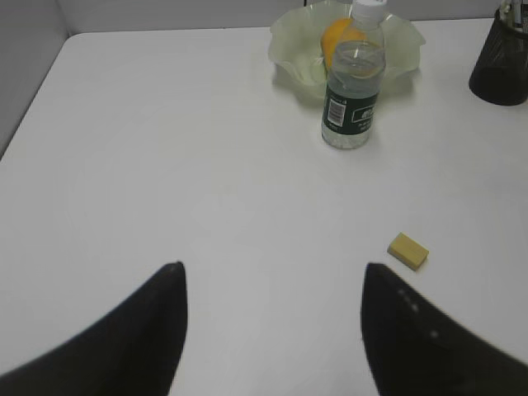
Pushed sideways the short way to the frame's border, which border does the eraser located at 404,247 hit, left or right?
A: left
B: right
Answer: B
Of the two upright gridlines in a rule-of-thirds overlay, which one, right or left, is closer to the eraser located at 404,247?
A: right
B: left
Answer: A
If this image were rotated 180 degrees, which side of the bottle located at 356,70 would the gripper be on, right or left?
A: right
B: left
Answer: A
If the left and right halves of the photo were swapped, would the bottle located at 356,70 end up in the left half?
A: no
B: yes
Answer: B
